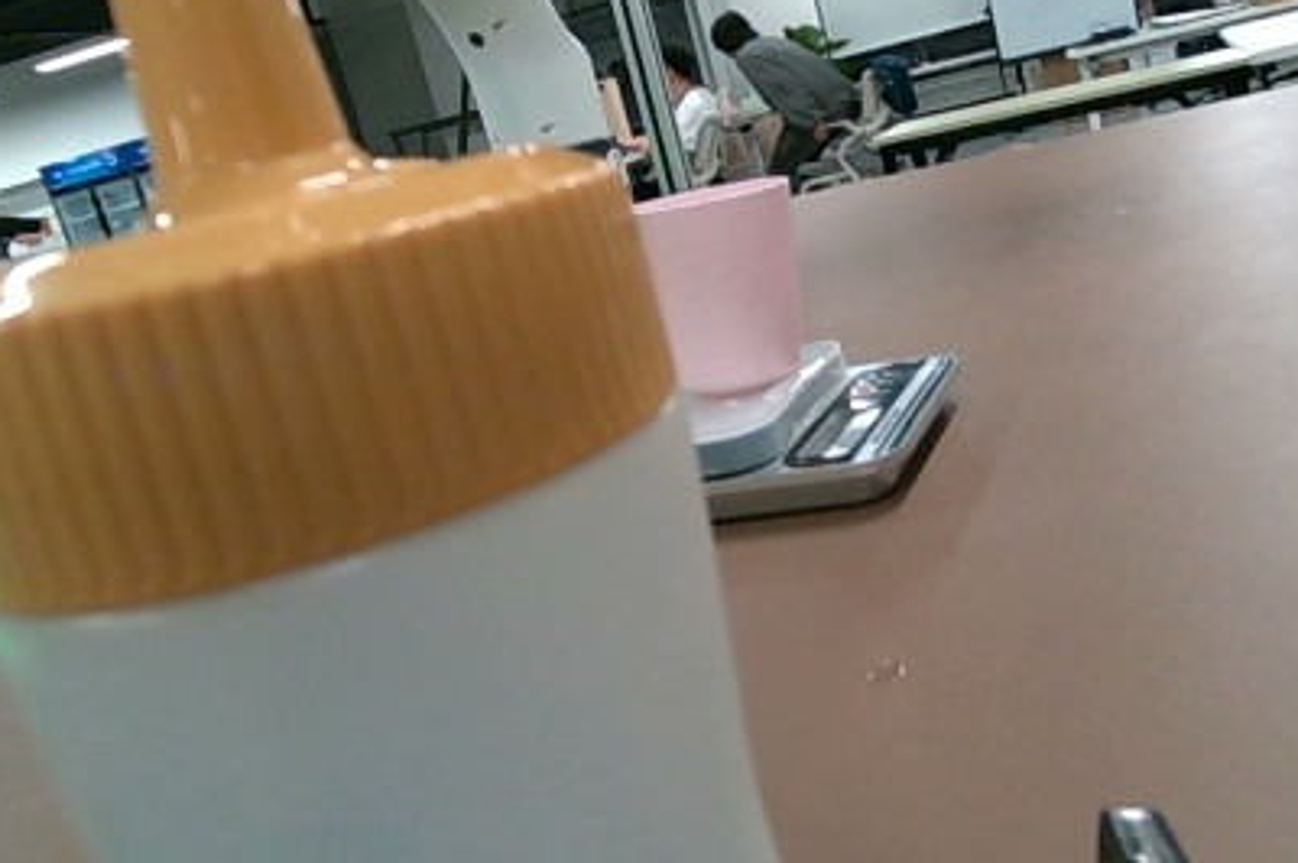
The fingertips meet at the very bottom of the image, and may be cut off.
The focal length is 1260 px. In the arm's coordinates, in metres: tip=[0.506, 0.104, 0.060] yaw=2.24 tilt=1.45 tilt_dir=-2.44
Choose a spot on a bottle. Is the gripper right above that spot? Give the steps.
Bottle: pixel (313, 481)
Going straight down, the gripper lands: below the picture
Offset right in the picture ~ -0.001 m
Offset up in the picture ~ -0.073 m (as if seen from straight overhead; perspective puts the point's pixel above the landing spot)
Picture right, in the arm's axes = (cos(yaw), sin(yaw)) = (cos(2.24), sin(2.24)) = (-0.620, 0.784)
Picture up, in the arm's axes = (-sin(yaw), cos(yaw)) = (-0.784, -0.620)
Move = offset right * picture right + offset up * picture up = -0.001 * (-0.620, 0.784) + (-0.073) * (-0.784, -0.620) = (0.058, 0.044) m
Goal = tip + move = (0.506, 0.104) + (0.058, 0.044) = (0.564, 0.148) m
Distance to move = sqrt(0.058**2 + 0.044**2) = 0.073 m
Lined up (within 0.02 m)? 0.073 >= 0.02, so no
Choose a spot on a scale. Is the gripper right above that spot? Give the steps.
Scale: pixel (809, 442)
Going straight down, the gripper lands: below the picture
Offset right in the picture ~ -0.003 m
Offset up in the picture ~ 0.336 m
Picture right, in the arm's axes = (cos(yaw), sin(yaw)) = (cos(2.24), sin(2.24)) = (-0.620, 0.784)
Picture up, in the arm's axes = (-sin(yaw), cos(yaw)) = (-0.784, -0.620)
Move = offset right * picture right + offset up * picture up = -0.003 * (-0.620, 0.784) + 0.336 * (-0.784, -0.620) = (-0.262, -0.211) m
Goal = tip + move = (0.506, 0.104) + (-0.262, -0.211) = (0.244, -0.107) m
Distance to move = sqrt((-0.262)**2 + (-0.211)**2) = 0.336 m
Lined up (within 0.02 m)? 0.336 >= 0.02, so no
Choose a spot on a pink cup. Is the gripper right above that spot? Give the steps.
Pink cup: pixel (725, 257)
Going straight down, the gripper lands: below the picture
Offset right in the picture ~ -0.019 m
Offset up in the picture ~ 0.376 m
Picture right, in the arm's axes = (cos(yaw), sin(yaw)) = (cos(2.24), sin(2.24)) = (-0.620, 0.784)
Picture up, in the arm's axes = (-sin(yaw), cos(yaw)) = (-0.784, -0.620)
Move = offset right * picture right + offset up * picture up = -0.019 * (-0.620, 0.784) + 0.376 * (-0.784, -0.620) = (-0.283, -0.248) m
Goal = tip + move = (0.506, 0.104) + (-0.283, -0.248) = (0.223, -0.144) m
Distance to move = sqrt((-0.283)**2 + (-0.248)**2) = 0.376 m
Lined up (within 0.02 m)? 0.376 >= 0.02, so no
